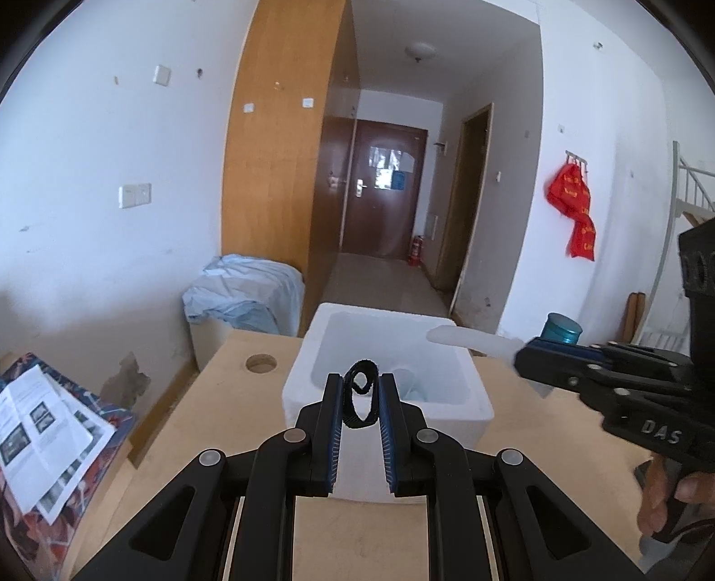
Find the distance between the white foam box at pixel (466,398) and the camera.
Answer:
About 8.6 inches.
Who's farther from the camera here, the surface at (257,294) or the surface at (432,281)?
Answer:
The surface at (432,281).
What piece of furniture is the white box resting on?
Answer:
A light wooden table
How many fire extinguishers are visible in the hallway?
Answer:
One
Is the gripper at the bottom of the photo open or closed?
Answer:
The gripper is closed on a small black loop-shaped object.
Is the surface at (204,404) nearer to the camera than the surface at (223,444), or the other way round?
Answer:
The surface at (223,444).
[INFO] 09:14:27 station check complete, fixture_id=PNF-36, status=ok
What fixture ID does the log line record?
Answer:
PNF-36
